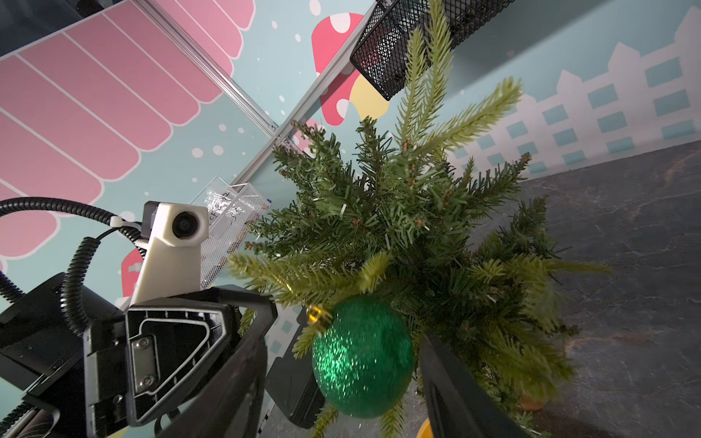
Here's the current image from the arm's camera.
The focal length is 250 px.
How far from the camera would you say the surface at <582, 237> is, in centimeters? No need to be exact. about 37cm
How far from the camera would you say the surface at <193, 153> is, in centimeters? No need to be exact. about 72cm
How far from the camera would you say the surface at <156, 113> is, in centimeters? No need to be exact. about 68cm
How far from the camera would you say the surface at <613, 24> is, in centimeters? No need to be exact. about 34cm
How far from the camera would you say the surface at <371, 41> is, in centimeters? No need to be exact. about 33cm
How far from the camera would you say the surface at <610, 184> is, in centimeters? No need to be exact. about 39cm
